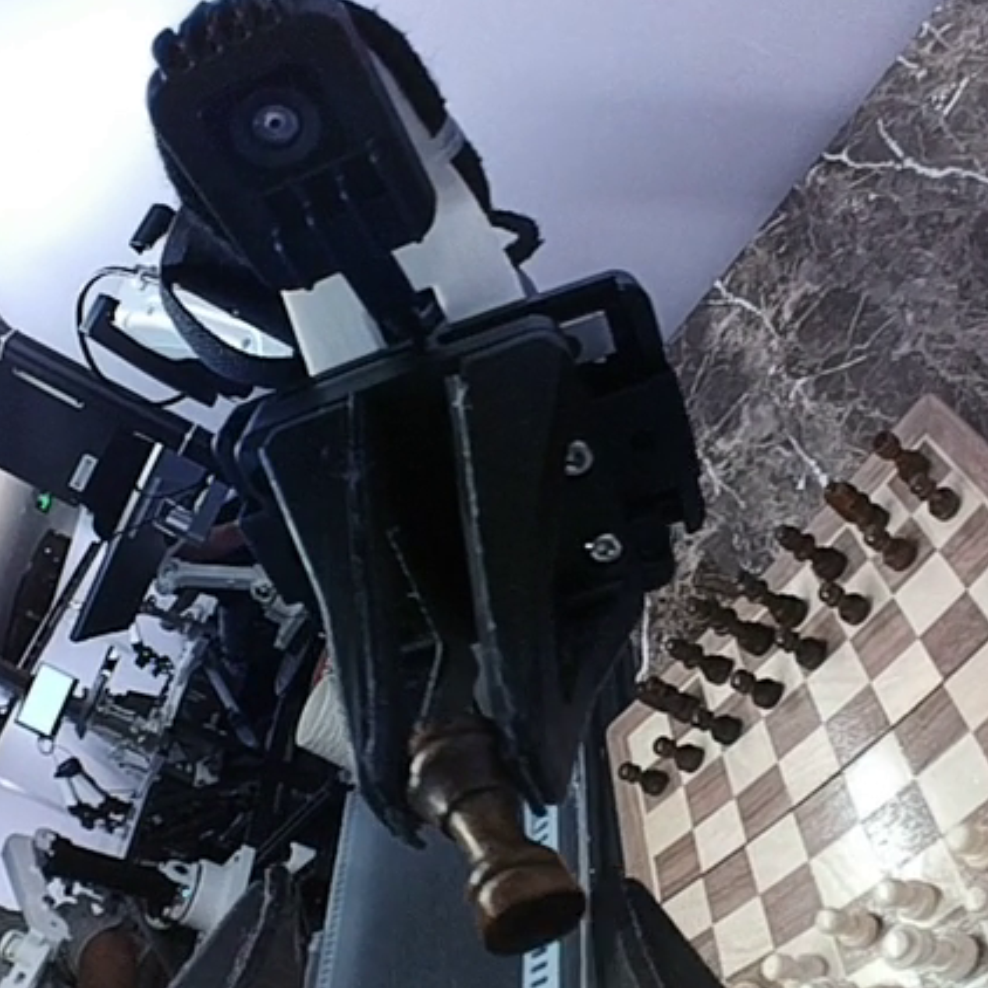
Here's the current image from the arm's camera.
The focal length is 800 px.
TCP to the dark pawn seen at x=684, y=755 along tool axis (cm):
24
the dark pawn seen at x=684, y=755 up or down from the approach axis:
down
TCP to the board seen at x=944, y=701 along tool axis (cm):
16
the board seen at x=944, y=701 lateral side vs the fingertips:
right
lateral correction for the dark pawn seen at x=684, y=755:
right
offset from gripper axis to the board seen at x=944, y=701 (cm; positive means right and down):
(21, 10)
